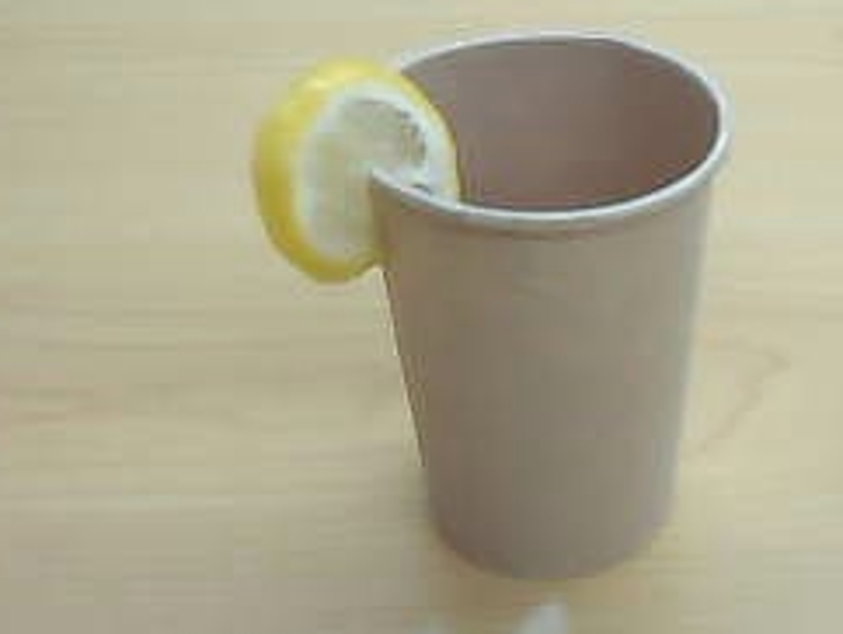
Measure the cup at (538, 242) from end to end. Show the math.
Physical size: about 11.0 cm
Edges: (488, 567), (570, 37)
Apparent size = sqrt((570 - 488)^2 + (567 - 37)^2) = 536 px
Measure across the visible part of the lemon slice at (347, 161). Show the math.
Physical size: about 3.9 cm
Edges: (267, 229), (425, 97)
Apparent size = sqrt((425 - 267)^2 + (229 - 97)^2) = 206 px
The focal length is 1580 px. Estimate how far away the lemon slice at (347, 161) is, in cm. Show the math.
Distance from the camera = focal length * physical size / apparent size = 1580 * 3.9 / 206 = 29.9 cm
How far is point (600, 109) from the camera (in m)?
0.334
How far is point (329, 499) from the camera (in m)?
0.344
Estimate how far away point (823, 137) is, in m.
0.486
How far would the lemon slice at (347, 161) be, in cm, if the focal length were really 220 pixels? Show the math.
Distance from the camera = focal length * physical size / apparent size = 220 * 3.9 / 206 = 4.2 cm
